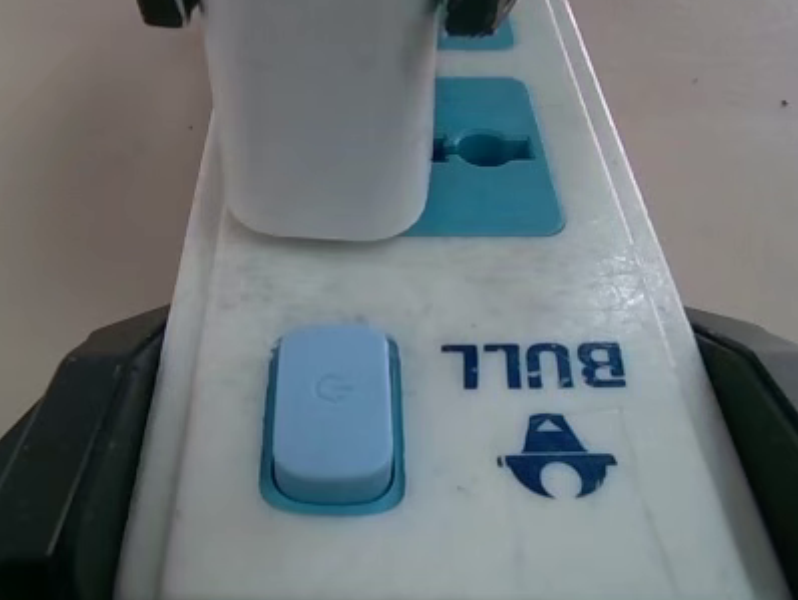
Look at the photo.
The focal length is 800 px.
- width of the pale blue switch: 0.5 in
